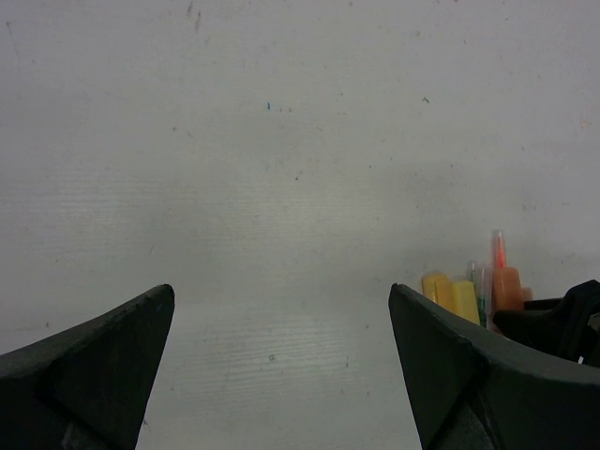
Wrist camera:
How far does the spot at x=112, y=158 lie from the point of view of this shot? around 25.8 centimetres
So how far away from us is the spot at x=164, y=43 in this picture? around 27.7 centimetres
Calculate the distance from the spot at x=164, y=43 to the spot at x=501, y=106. around 33.7 centimetres
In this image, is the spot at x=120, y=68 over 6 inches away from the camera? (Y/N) Y
